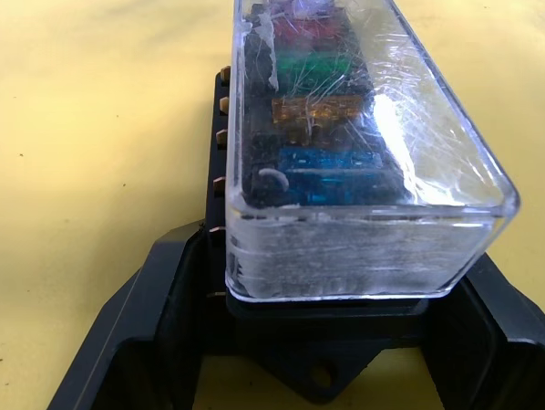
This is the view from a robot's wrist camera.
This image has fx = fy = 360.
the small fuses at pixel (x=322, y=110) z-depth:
72 millimetres
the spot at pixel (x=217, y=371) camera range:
78 millimetres
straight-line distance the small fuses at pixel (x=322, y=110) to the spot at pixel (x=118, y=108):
90 millimetres
